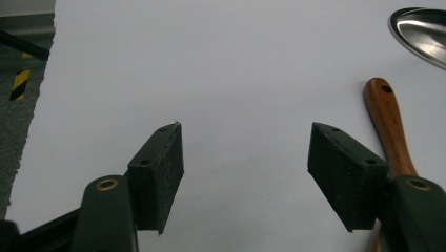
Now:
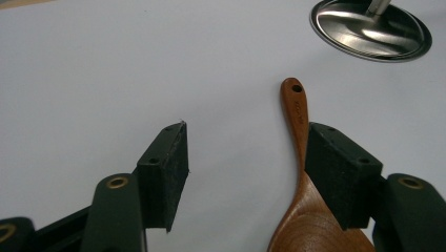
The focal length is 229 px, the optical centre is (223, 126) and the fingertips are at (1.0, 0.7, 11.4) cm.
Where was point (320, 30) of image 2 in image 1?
[402, 38]
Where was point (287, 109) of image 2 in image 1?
[378, 108]
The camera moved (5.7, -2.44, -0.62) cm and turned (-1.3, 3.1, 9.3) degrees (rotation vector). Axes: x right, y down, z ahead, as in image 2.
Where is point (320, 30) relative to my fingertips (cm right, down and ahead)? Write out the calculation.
Match in image 1: (402, 38)
Lens distortion: small
Corrected for the turn = (402, 38) rotated by (1.3, -3.1, -9.3) degrees = (368, 9)
Shift in x = 368 - 320 = 48 px
Pixels from centre = 368 - 223 = 145 px
Depth = (focal length * move right - pixels from centre * move ahead) / shift = (229 * 5.7 - 145 * (-0.62)) / 48 = (1305.3 - (-89.9)) / 48 = 1395.2 / 48 = 29.1 cm
Right of the camera = (x - centre x) * depth / focal length = (320 - 223) * 29.1 / 229 = 12.3 cm
Down from the camera = (y - centre y) * depth / focal length = (30 - 126) * 29.1 / 229 = -12.2 cm
From the fingertips = (right, down, depth) - fingertips = (12.3, -12.2, 29.1) - (1.0, 0.7, 11.4) = (11.3, -12.9, 17.7) cm
Between the fingers? no
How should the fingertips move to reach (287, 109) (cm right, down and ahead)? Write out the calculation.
Match in image 1: (378, 108)
Lens distortion: small
Corrected for the turn = (378, 108) rotated by (1.3, -3.1, -9.3) degrees = (356, 80)
Shift in x = 356 - 287 = 69 px
Pixels from centre = 356 - 223 = 133 px
Depth = (focal length * move right - pixels from centre * move ahead) / shift = (229 * 5.7 - 133 * (-0.62)) / 69 = (1305.3 - (-82.46)) / 69 = 1387.76 / 69 = 20.1 cm
Right of the camera = (x - centre x) * depth / focal length = (287 - 223) * 20.1 / 229 = 5.6 cm
Down from the camera = (y - centre y) * depth / focal length = (109 - 126) * 20.1 / 229 = -1.5 cm
From the fingertips = (right, down, depth) - fingertips = (5.6, -1.5, 20.1) - (1.0, 0.7, 11.4) = (4.6, -2.2, 8.7) cm
Between the fingers? no
